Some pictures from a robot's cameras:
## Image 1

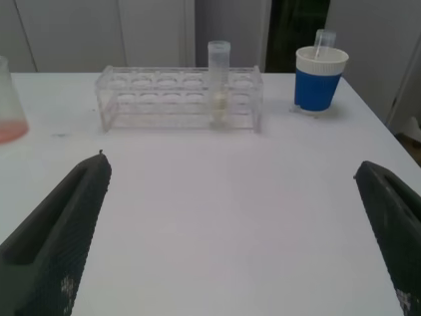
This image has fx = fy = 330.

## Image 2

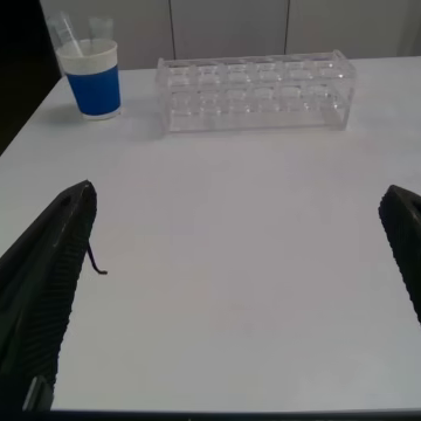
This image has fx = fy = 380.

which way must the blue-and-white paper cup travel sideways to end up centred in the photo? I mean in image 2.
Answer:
right
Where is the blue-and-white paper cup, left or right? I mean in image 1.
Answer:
right
